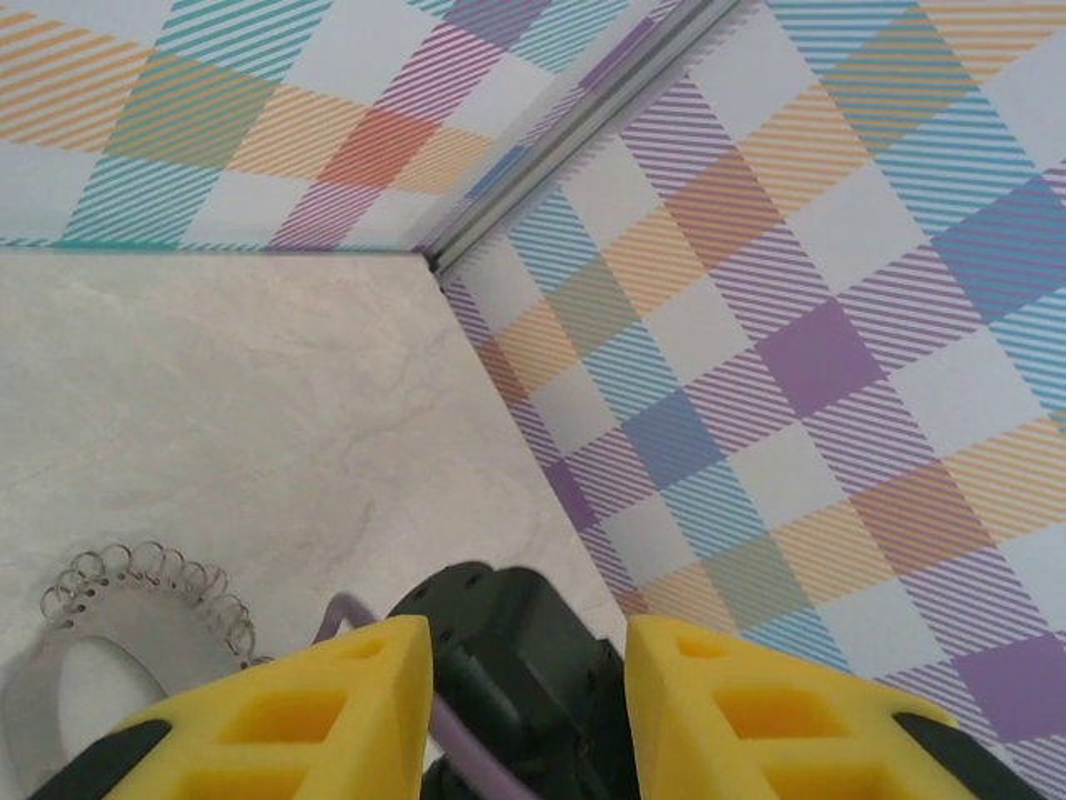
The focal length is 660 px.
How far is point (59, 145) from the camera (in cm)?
39.7
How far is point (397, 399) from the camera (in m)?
0.62
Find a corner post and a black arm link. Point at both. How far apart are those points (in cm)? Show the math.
Corner post: pixel (567, 142), depth ~ 70.0 cm
Black arm link: pixel (533, 625), depth ~ 22.1 cm
Difference in the image plane ~ 35.7 cm
Depth difference = 70.0 - 22.1 = 47.9 cm
Total distance = sqrt(difference in the image plane**2 + depth difference**2) = sqrt(35.7**2 + 47.9**2) = 59.7 cm
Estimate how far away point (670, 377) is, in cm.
71.7
